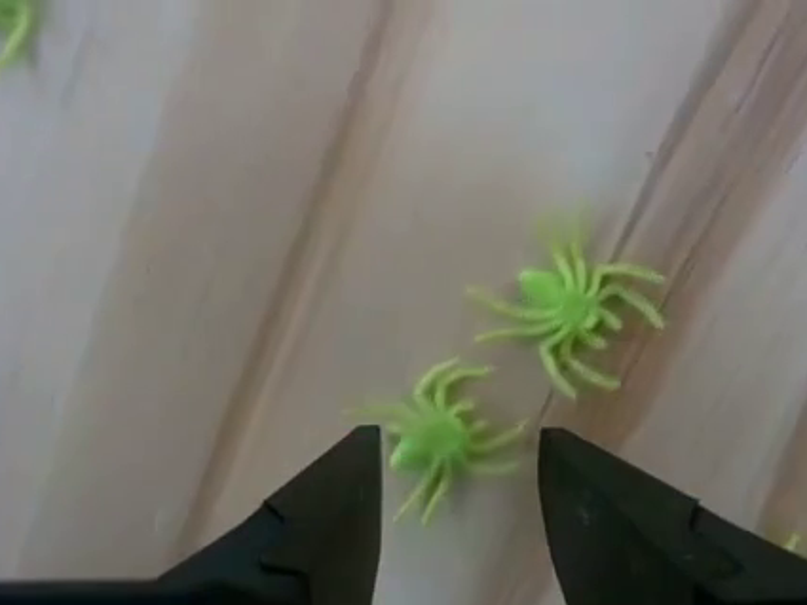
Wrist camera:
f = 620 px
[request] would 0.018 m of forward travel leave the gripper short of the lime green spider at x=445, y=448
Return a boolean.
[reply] False
